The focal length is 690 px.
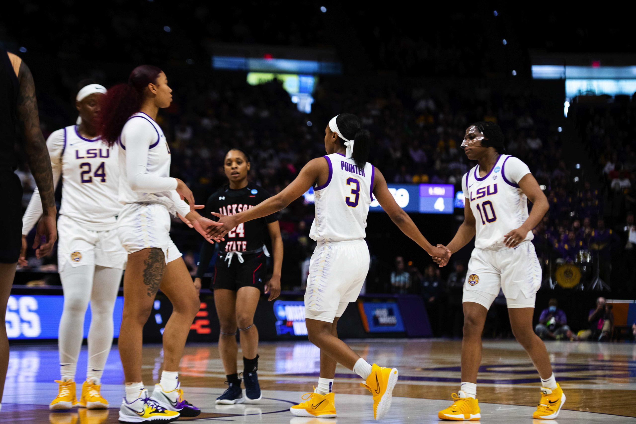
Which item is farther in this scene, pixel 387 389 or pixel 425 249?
pixel 425 249

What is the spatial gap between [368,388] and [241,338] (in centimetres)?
160

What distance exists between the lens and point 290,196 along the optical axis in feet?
15.7

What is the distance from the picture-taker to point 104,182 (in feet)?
17.8

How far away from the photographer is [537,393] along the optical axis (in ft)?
21.5

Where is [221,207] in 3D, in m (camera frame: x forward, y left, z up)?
(6.27, 0.88, 0.05)

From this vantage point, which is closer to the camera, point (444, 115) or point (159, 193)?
point (159, 193)

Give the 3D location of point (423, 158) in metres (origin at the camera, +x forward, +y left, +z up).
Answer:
(23.55, -3.61, 1.83)

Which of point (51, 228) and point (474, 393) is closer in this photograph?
point (51, 228)

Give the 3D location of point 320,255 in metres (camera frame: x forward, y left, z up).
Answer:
(4.89, -0.01, -0.31)

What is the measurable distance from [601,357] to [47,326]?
9334 mm

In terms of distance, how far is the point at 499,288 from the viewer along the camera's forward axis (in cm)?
536

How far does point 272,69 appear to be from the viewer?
1112 inches

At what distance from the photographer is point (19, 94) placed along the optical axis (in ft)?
11.3

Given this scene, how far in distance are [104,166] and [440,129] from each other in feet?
68.8

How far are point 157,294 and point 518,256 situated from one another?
31.8ft

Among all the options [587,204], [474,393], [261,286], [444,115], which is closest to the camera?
[474,393]

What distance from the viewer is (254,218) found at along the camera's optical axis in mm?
4715

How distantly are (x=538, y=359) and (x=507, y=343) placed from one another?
11.4 meters

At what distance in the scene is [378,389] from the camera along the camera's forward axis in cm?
455

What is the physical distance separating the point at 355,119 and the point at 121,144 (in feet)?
5.54

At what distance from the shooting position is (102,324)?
5.23 meters

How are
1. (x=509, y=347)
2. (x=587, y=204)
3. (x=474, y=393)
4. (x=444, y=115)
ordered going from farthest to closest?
1. (x=444, y=115)
2. (x=587, y=204)
3. (x=509, y=347)
4. (x=474, y=393)
